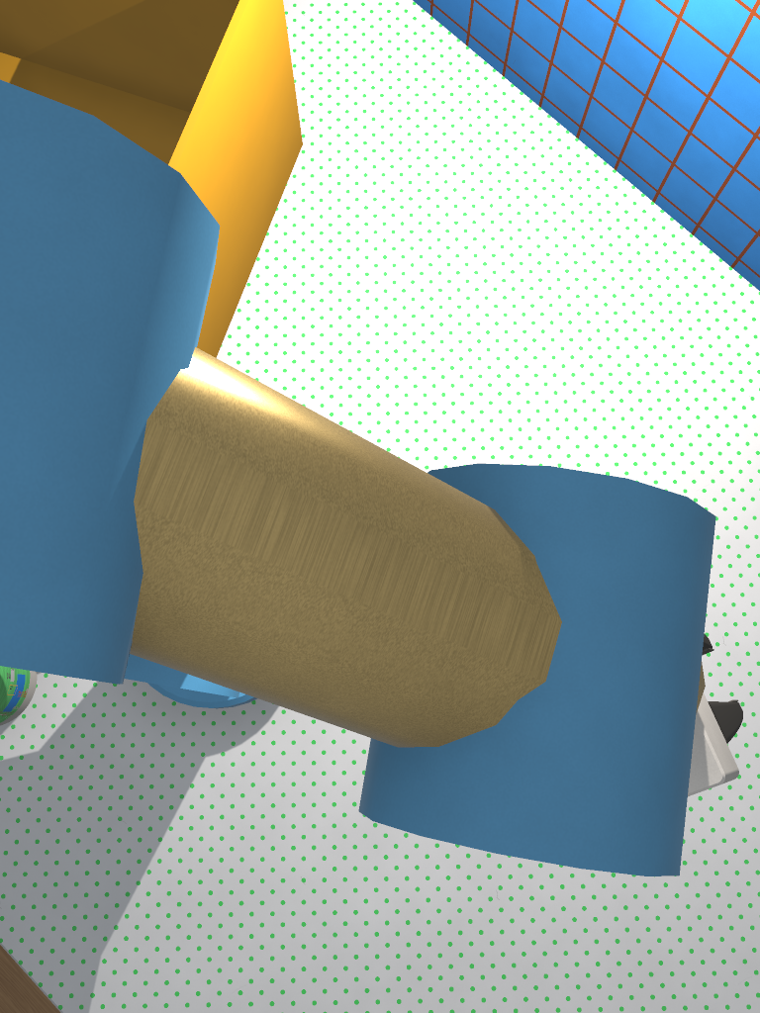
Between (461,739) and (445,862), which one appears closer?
(461,739)

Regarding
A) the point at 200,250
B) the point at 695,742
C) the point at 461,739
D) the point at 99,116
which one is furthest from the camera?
the point at 99,116

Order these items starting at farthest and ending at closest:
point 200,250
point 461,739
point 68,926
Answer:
1. point 68,926
2. point 461,739
3. point 200,250

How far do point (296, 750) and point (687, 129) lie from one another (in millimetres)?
525

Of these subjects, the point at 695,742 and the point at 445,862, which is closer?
the point at 695,742

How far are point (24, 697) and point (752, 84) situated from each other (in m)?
0.639

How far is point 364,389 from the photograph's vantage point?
2.541 feet

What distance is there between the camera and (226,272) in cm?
73.1

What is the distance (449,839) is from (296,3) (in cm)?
77.5

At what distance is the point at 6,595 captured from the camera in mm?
187

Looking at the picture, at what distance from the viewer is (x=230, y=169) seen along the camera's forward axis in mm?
664

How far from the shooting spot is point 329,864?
702 millimetres

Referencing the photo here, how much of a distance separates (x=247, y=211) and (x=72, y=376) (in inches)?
22.43

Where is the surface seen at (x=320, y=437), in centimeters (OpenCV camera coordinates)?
(-1.5, -1.7, 25.2)

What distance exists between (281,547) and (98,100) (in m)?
0.715

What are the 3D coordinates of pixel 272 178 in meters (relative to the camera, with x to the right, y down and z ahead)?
(-0.083, -0.252, 0.767)

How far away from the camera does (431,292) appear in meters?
0.791

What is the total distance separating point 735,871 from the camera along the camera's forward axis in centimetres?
70.1

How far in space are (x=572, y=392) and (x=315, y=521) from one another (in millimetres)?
567

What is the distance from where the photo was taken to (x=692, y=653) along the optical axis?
30.3 centimetres

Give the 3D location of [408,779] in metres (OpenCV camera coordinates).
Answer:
(0.008, 0.080, 0.292)

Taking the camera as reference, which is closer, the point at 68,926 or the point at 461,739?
the point at 461,739

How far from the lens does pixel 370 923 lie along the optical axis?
0.694 m
